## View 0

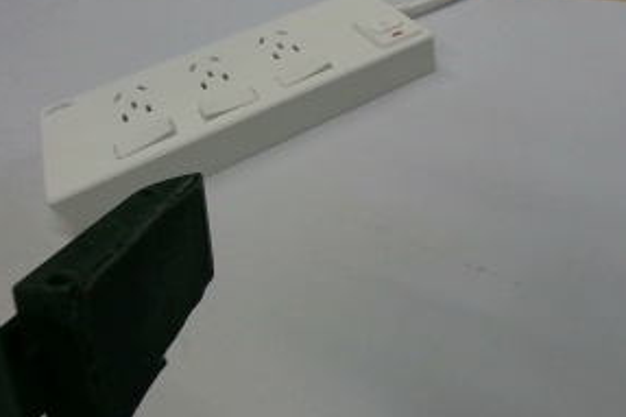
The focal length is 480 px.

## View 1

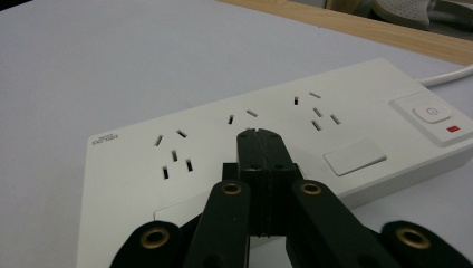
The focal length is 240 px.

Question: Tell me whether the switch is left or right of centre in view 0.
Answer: left

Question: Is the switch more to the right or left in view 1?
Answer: right

